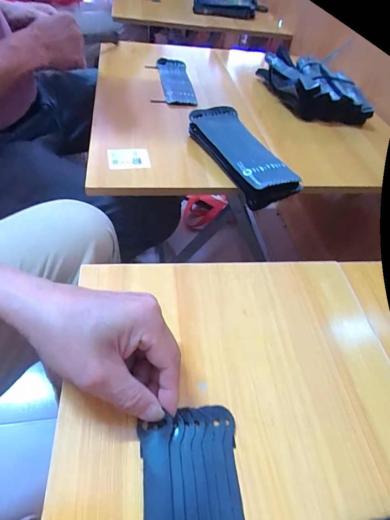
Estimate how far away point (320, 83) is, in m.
0.637
